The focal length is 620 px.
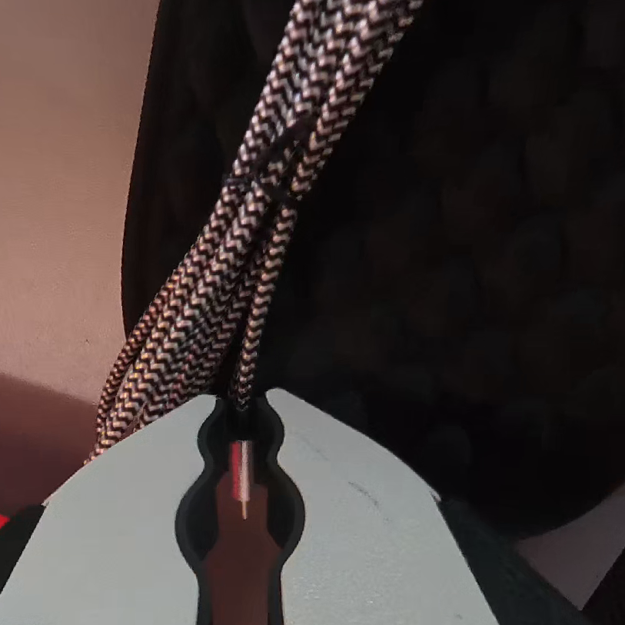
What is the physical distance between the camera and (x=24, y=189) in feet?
0.548

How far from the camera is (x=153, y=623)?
6.7 centimetres

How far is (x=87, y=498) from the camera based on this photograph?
8.8 cm

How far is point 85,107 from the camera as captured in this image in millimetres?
162

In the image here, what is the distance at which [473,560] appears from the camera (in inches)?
3.22

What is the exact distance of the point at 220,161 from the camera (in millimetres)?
137

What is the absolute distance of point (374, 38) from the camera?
4.58 inches

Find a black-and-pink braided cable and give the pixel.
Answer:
(314, 126)
